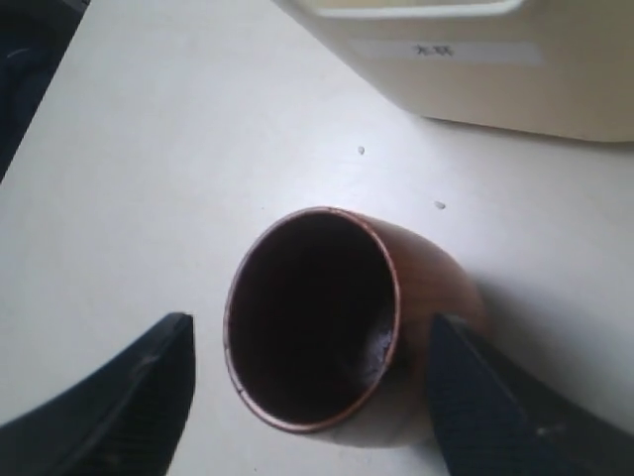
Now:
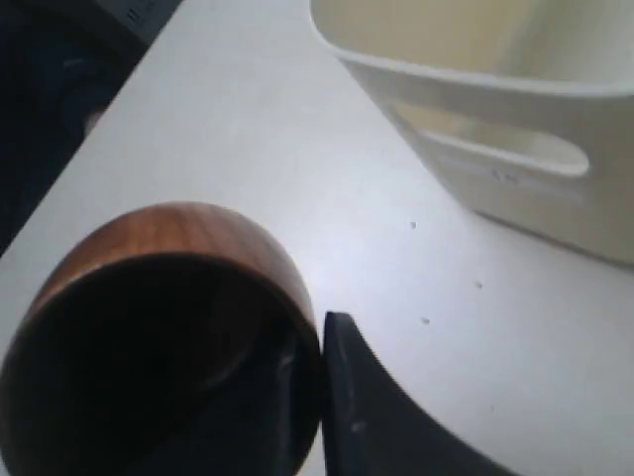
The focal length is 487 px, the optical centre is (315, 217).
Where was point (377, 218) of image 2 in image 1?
[323, 151]
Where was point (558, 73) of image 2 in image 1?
out of view
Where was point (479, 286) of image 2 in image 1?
[442, 204]
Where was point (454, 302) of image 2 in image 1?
[415, 230]
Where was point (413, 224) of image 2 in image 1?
[361, 149]
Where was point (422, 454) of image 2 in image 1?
on the gripper
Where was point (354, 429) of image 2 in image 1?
on the gripper
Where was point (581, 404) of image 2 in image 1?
[574, 322]
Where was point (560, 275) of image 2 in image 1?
[532, 172]
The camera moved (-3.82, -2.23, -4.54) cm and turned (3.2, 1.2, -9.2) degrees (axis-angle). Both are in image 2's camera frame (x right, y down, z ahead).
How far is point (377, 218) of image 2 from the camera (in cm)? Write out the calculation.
Match in image 1: (323, 151)
Lens distortion: small
Corrected for the turn = (323, 151) rotated by (-3.2, -1.2, 9.2) degrees = (321, 180)
Disparity in x = 321 - 377 = -56 px
Pixels from centre = 321 - 315 = 6 px
Depth = (focal length * move right - pixels from centre * move ahead) / disparity = (487 * (-3.82) - 6 * (-4.54)) / (-56) = (-1860.34 - (-27.24)) / (-56) = -1833.1 / (-56) = 32.7 cm
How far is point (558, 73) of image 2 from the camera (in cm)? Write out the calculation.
Match in image 1: out of view, so can't triangulate
Estimated depth ≈ 29.1 cm
